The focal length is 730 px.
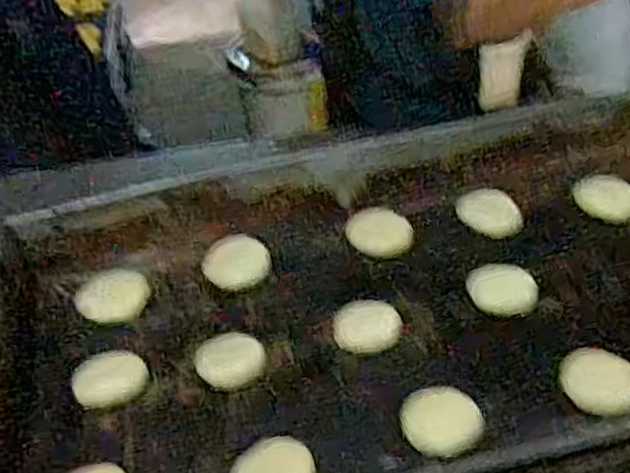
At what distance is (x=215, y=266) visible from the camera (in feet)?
2.342

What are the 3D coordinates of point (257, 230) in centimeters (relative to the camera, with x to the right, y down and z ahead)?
(-5.6, -0.5, 73.7)

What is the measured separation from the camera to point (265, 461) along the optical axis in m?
0.522

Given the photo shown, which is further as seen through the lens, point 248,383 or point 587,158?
point 587,158

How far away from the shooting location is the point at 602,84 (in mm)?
2251

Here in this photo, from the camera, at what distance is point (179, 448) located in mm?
586

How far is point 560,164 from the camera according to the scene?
0.735 meters

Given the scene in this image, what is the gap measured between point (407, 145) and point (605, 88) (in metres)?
1.709

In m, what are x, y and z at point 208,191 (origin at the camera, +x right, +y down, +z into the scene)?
(-0.108, -0.045, 0.765)

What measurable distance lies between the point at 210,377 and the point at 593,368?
1.010 ft

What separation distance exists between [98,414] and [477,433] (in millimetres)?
299

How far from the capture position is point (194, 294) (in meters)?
0.694

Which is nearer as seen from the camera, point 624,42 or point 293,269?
point 293,269

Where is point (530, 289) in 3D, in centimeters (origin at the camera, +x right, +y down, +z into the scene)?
(18.8, 4.6, 62.9)

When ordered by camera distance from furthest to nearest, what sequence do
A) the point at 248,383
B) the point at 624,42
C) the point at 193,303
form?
the point at 624,42, the point at 193,303, the point at 248,383

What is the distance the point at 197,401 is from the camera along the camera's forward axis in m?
0.614

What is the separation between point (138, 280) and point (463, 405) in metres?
0.330

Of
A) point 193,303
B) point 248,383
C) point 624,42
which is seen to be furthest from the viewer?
point 624,42

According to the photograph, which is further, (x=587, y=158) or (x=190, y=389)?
(x=587, y=158)

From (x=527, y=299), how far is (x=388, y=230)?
6.06 inches

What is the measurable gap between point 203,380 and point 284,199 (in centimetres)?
22.2

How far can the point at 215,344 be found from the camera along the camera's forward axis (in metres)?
0.622

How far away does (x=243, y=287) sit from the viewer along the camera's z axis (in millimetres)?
700
